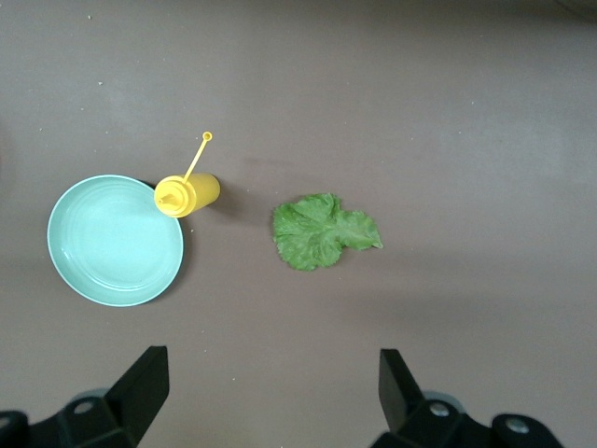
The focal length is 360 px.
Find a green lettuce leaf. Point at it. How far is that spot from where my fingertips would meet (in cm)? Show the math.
Where the fingertips would meet: pixel (276, 357), depth ≈ 16.4 cm
Green lettuce leaf: pixel (313, 229), depth ≈ 54.7 cm
Ahead = object depth - fingertip depth = 54.7 - 16.4 = 38.3 cm
Right of the fingertips ≈ 3.1 cm
Down from the fingertips ≈ -5.4 cm
Straight-line distance = sqrt(ahead^2 + right^2 + down^2) = sqrt(38.3^2 + 3.1^2 + (-5.4)^2) = 38.8 cm
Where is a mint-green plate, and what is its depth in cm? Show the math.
Pixel: (115, 246)
Opposite edges: (71, 188), (156, 295)
Size in the image = sqrt((156 - 71)^2 + (295 - 188)^2) = 137 px
Actual size ≈ 19.8 cm
Depth = focal length * actual size / size in the image = 360 * 19.8 / 137 = 52.0 cm
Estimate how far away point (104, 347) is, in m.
0.584
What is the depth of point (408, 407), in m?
0.113
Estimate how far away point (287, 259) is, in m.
0.555
